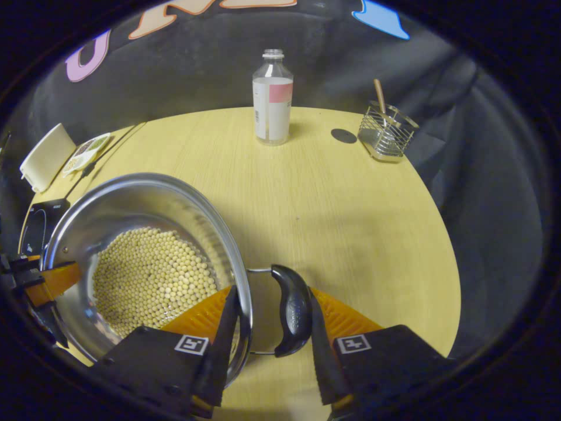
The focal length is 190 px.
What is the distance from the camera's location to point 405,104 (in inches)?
15.06

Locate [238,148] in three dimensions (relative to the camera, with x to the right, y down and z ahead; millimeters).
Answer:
(-74, -125, 310)

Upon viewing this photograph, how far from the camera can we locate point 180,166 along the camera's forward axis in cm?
27.6

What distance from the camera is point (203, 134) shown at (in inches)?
13.17

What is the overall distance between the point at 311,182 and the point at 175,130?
1.088ft

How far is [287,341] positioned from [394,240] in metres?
0.216

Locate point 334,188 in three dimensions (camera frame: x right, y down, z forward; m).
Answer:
(0.083, -0.038, 0.275)

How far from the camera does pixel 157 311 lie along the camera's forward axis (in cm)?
14.4

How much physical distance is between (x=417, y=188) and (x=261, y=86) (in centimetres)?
35.0

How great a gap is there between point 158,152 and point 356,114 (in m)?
0.523

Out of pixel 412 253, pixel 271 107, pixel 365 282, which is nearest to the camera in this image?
pixel 365 282

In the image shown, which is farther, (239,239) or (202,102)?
(202,102)

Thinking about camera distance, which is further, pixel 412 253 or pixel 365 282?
pixel 412 253

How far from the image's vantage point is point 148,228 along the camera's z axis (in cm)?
19.2

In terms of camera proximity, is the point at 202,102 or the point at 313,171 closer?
the point at 313,171

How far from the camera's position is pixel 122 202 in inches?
6.42

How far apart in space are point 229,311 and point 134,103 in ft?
1.896

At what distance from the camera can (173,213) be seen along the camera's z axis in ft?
0.577

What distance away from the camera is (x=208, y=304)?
0.103 meters

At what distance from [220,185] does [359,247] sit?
0.707 feet

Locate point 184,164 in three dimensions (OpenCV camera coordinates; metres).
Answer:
(-0.163, -0.090, 0.280)

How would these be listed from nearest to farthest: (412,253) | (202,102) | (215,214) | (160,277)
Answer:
1. (215,214)
2. (160,277)
3. (412,253)
4. (202,102)

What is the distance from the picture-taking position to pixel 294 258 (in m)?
0.208
